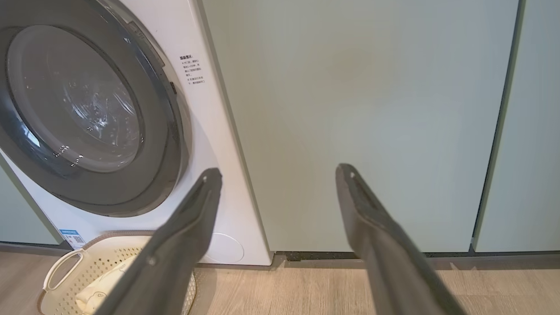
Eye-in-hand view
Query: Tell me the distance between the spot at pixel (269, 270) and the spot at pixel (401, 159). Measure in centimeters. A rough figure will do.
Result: About 44 centimeters, straight-line.
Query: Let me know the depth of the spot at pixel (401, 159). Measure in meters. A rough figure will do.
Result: That's 0.47 meters.
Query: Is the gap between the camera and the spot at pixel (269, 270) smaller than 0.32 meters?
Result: No
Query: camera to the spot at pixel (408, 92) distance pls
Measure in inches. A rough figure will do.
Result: Somewhere near 16 inches.
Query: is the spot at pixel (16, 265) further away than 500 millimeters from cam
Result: Yes
